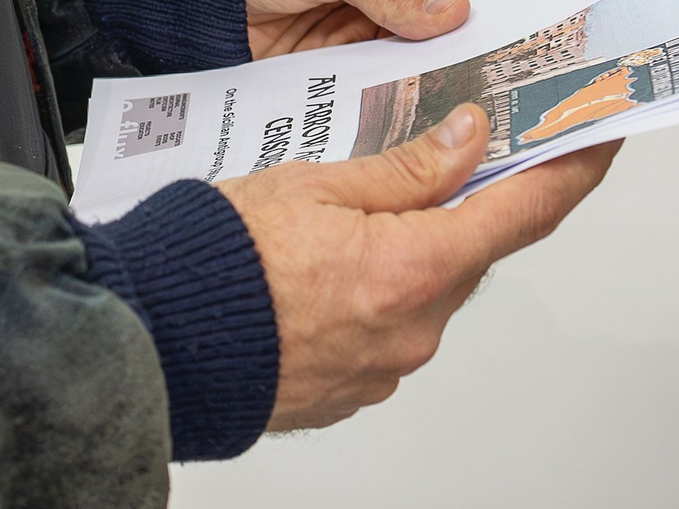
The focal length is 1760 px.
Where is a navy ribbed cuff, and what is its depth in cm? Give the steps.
Location: (195, 311)
Opposite edges: (157, 192), (244, 449)
Size in the image = √((244 − 157)² + (449 − 192)²) = 271 px
Actual size ≈ 8.0 cm
Distance from the camera = focal length × actual size ÷ size in the image = 1760 × 8.0 ÷ 271 = 52.0 cm
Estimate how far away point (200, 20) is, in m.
0.764
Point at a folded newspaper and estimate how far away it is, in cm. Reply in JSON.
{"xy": [529, 70], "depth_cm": 66.0}
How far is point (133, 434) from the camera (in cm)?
47.9
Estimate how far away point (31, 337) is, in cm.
46.5
